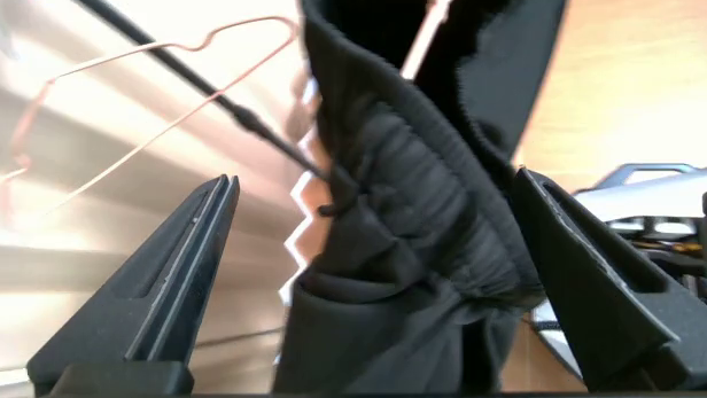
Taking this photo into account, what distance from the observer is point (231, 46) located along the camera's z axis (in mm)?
1061

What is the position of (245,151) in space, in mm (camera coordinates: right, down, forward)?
(-343, -149, 1178)

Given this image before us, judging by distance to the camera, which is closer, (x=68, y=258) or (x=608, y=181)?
(x=68, y=258)

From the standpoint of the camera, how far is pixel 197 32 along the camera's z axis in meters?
0.93

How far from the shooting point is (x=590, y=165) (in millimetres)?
1168

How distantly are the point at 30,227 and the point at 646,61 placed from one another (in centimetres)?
160.4

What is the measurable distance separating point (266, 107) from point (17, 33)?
736mm

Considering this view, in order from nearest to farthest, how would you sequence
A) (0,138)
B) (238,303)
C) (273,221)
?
1. (0,138)
2. (238,303)
3. (273,221)

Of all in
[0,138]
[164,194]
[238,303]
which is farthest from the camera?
[238,303]

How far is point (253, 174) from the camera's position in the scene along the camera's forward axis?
121.4 centimetres

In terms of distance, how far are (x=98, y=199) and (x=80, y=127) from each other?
13.9 cm

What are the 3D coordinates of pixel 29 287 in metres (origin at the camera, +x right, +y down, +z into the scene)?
(-0.517, 0.141, 0.580)

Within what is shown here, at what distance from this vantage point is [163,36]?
82.9 centimetres

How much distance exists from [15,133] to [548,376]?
1333 millimetres

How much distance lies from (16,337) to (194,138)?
57.9 cm

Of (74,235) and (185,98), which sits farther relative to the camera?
(185,98)

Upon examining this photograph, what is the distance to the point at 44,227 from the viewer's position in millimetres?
581

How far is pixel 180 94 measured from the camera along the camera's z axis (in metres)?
0.89

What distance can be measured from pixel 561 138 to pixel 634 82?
0.868 ft

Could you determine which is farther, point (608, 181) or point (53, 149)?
point (608, 181)

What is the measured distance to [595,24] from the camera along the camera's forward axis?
4.120 feet

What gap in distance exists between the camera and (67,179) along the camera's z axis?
64.6 cm

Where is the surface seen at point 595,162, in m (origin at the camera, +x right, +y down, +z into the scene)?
(0.747, -0.114, 1.165)
